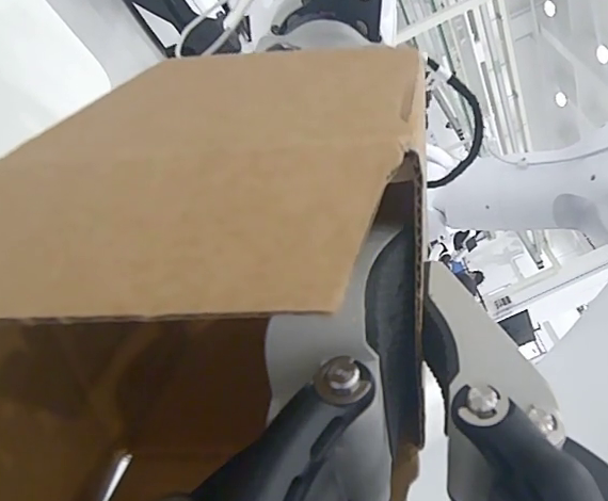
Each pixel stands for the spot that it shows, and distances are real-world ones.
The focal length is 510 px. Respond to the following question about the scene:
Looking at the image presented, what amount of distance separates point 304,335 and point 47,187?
2.17 inches

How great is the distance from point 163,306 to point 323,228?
0.082ft

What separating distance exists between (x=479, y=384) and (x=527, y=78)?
676.6 centimetres

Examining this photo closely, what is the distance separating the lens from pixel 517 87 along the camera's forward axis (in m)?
5.799

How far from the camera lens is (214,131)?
115 millimetres

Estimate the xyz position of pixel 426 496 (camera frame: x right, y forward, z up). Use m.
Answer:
(0.097, 0.398, -0.201)

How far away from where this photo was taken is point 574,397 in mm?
335

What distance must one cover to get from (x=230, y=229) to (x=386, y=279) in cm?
3.8

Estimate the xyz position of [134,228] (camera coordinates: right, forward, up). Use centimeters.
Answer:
(-2.6, 8.7, 0.3)

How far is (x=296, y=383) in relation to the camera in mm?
99

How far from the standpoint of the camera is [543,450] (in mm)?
73

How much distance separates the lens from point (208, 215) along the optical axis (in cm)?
8.7

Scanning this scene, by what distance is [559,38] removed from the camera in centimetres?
571.6

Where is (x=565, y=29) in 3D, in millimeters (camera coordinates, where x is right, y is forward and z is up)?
(3098, 5676, 2693)

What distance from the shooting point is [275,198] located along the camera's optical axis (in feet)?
0.290

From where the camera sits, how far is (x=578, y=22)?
18.346ft
